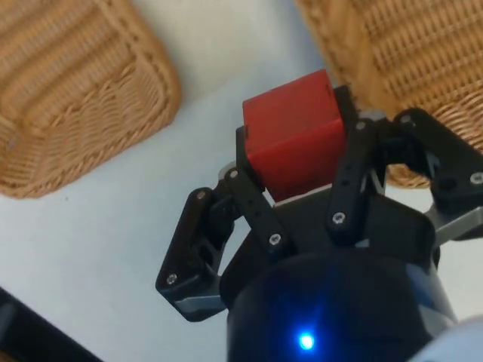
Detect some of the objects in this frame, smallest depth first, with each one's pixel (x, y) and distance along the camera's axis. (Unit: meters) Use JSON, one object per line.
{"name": "brown wicker basket", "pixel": [395, 56], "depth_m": 0.345}
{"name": "brown wicker basket", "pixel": [83, 82], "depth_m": 0.374}

